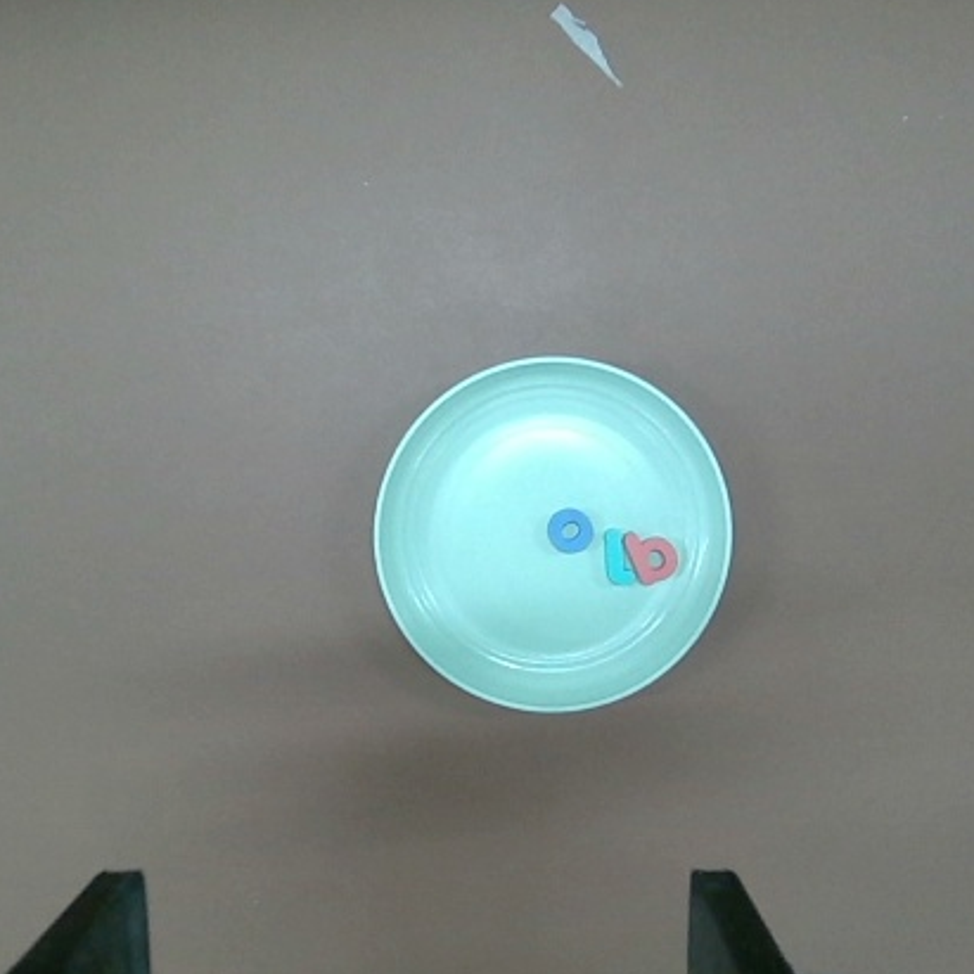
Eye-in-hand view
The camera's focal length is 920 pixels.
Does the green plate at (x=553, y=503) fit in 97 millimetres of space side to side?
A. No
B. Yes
A
